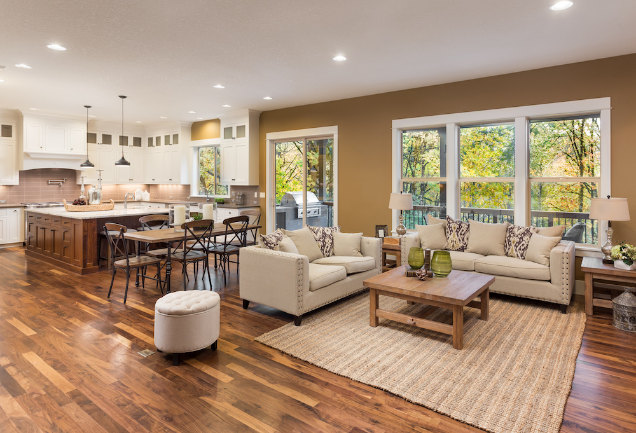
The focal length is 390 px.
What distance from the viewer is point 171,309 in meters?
2.79

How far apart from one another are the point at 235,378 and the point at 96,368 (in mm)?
1014

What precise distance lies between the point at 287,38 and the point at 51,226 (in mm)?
5104

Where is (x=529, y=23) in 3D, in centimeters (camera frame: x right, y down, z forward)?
(191, -174, 353)

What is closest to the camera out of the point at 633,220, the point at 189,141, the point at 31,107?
the point at 633,220

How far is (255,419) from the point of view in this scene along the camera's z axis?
2.19 metres

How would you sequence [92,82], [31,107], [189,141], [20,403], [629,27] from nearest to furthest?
[20,403] < [629,27] < [92,82] < [31,107] < [189,141]

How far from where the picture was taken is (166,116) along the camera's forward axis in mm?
8453

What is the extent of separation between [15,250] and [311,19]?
7.67 metres

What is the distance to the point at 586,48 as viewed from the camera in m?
4.14

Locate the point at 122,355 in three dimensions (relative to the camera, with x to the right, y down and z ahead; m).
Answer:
(-1.49, 1.06, 2.99)

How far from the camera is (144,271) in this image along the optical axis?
16.6 feet

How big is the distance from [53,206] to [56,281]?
13.3 feet

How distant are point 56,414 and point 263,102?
223 inches

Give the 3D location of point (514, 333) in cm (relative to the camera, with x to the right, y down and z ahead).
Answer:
(174, 104, 346)

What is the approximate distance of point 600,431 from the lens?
2.08 meters

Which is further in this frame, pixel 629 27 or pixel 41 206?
pixel 41 206

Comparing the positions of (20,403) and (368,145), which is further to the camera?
(368,145)

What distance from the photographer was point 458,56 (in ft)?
14.5

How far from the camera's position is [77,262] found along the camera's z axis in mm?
5742

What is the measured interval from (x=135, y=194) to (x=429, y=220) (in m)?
7.18

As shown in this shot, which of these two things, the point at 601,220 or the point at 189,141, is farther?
the point at 189,141

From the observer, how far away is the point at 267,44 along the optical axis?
408 cm
